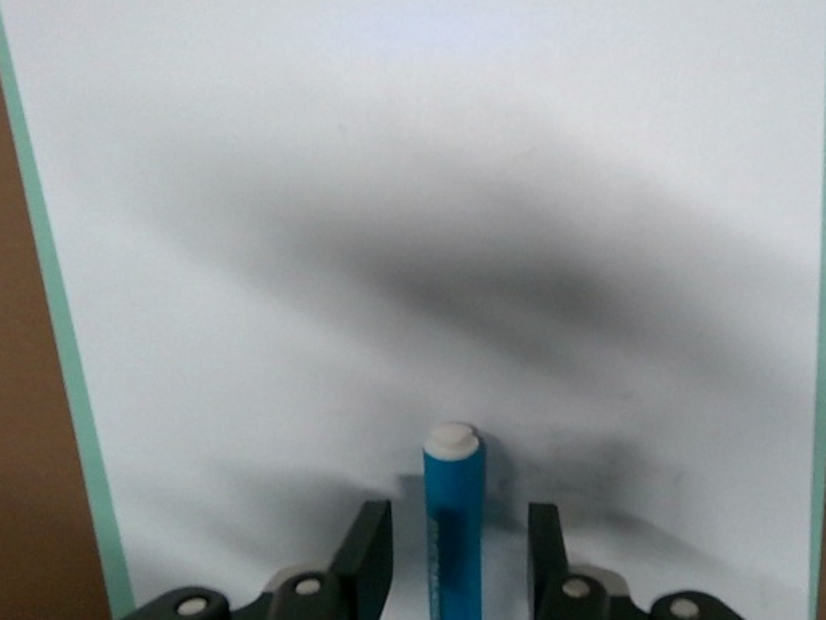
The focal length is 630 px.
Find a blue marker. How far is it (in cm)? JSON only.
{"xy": [453, 453], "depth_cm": 16.8}
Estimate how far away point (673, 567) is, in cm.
18.5
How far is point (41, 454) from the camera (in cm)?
18.9
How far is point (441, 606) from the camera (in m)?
0.174
